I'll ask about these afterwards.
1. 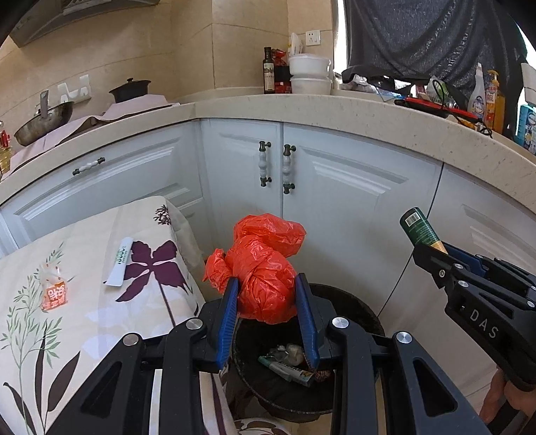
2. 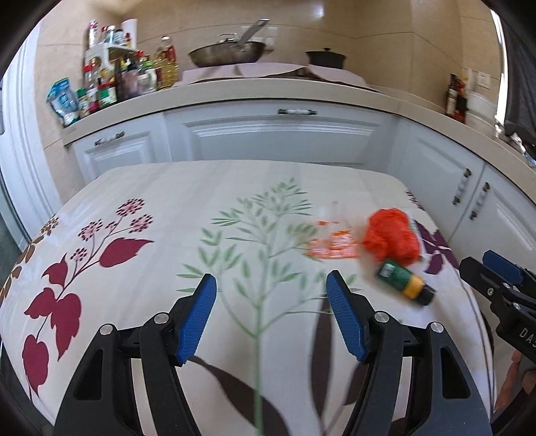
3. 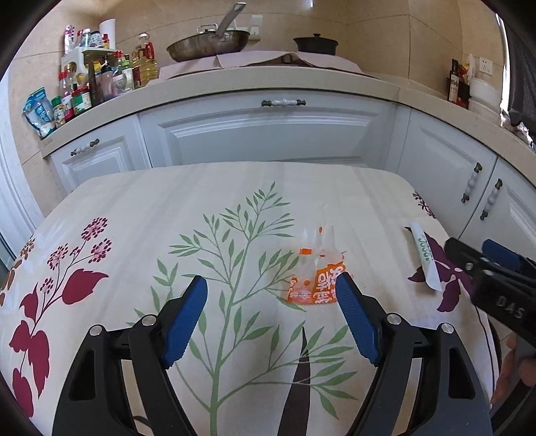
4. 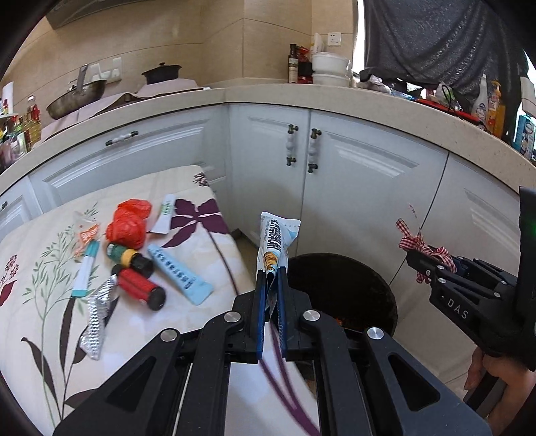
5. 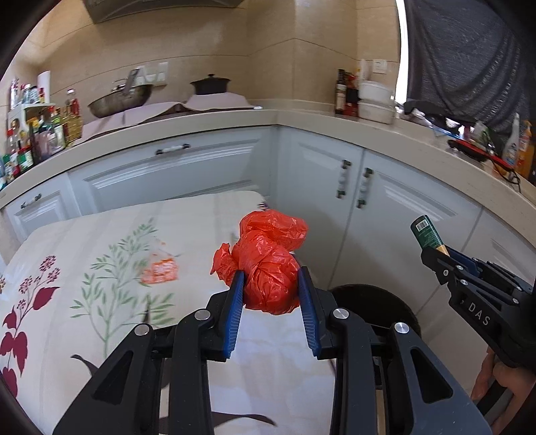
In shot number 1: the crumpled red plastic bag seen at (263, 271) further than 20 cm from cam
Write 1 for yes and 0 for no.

0

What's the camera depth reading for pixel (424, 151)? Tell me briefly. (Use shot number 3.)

About 48.3 cm.

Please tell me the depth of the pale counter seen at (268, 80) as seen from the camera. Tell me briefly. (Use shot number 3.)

Around 42.4 cm.

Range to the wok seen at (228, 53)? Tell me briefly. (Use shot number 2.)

Roughly 53.8 cm.

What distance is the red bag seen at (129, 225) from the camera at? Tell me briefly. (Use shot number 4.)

The red bag seen at (129, 225) sits about 19.2 cm away.

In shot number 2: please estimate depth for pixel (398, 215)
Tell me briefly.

I'd estimate 20.4 cm.

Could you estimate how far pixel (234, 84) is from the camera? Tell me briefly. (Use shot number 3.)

About 41.5 cm.

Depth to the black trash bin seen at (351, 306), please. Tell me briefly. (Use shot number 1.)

Close to 39.2 cm.

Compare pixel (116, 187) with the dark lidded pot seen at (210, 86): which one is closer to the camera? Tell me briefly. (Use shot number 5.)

Pixel (116, 187) is closest.

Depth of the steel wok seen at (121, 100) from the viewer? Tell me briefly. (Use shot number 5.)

52.2 cm, roughly.

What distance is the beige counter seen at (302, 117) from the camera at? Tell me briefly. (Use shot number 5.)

Depth: 61.4 cm.

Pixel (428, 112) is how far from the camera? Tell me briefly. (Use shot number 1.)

The camera is 42.3 cm from pixel (428, 112).

